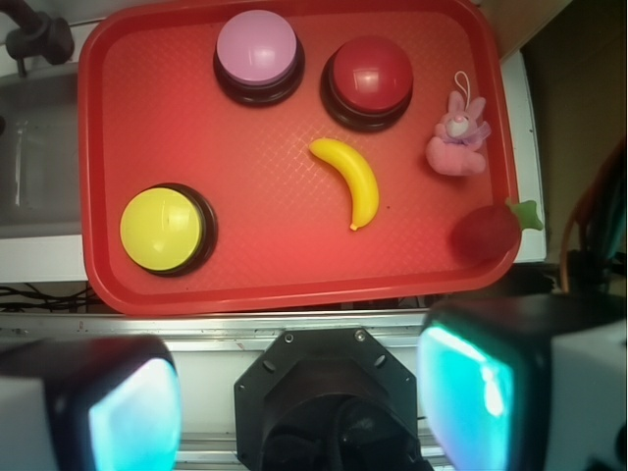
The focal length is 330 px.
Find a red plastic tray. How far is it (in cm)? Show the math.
Location: (160, 123)
Opposite edges: (81, 164), (509, 136)
Apparent span = √((509 - 81)² + (164 - 136)²) = 429 px
Physical span ≈ 40.6 cm
Depth = focal length · physical span / apparent span = 330 · 40.6 / 429 = 31.2 cm
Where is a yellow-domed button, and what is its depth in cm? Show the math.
Location: (162, 223)
Opposite edges: (124, 211), (197, 248)
Apparent span = √((197 - 124)² + (248 - 211)²) = 82 px
Physical span ≈ 7.0 cm
Depth = focal length · physical span / apparent span = 330 · 7.0 / 82 = 28.2 cm
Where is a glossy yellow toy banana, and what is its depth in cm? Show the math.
Location: (340, 156)
Opposite edges: (329, 138), (372, 219)
Apparent span = √((372 - 329)² + (219 - 138)²) = 92 px
Physical span ≈ 8.1 cm
Depth = focal length · physical span / apparent span = 330 · 8.1 / 92 = 29.1 cm
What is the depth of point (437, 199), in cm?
30.9
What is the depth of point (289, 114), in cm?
30.5
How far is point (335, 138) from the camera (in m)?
0.306
